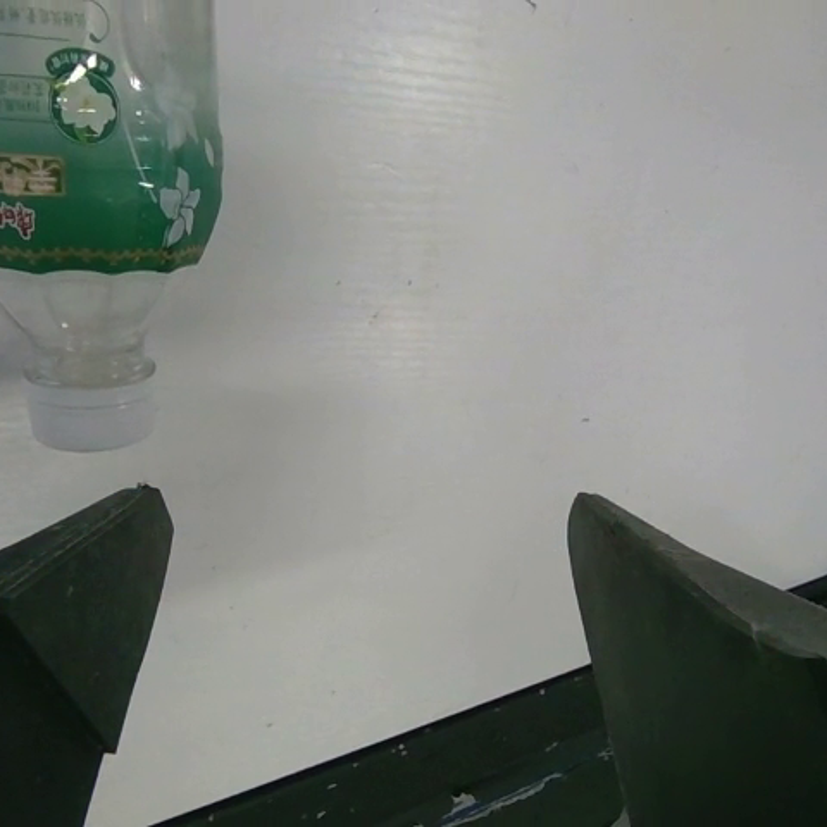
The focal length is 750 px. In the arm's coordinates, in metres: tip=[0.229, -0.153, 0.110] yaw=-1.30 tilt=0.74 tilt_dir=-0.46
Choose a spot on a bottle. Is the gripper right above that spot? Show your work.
Bottle: pixel (61, 87)
Going straight down, the gripper lands at: (202, 371)
Offset right in the picture ≈ -0.040 m
Offset up in the picture ≈ 0.077 m
Picture right, in the arm's axes = (cos(yaw), sin(yaw)) = (cos(-1.30), sin(-1.30)) = (0.267, -0.964)
Picture up, in the arm's axes = (-sin(yaw), cos(yaw)) = (0.964, 0.267)
Move = offset right · picture right + offset up · picture up = -0.040 · (0.267, -0.964) + 0.077 · (0.964, 0.267) = (0.064, 0.059) m
Target = tip + move = (0.229, -0.153) + (0.064, 0.059) = (0.293, -0.094) m
Length of the move = √(0.064² + 0.059²) = 0.087 m
Lined up (within 0.02 m)? 0.087 ≥ 0.02, so no
